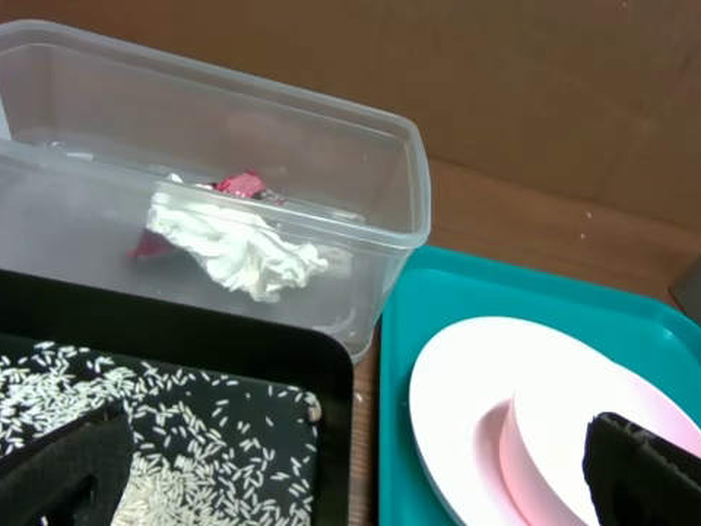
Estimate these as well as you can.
less depth (pixel (46, 241) vs pixel (522, 301)):
pixel (46, 241)
nearer to lens (pixel (692, 366) / pixel (308, 285)):
pixel (308, 285)
distance camera to pixel (167, 418) (cm):
25.0
pixel (32, 478) observed depth (cm):
6.8
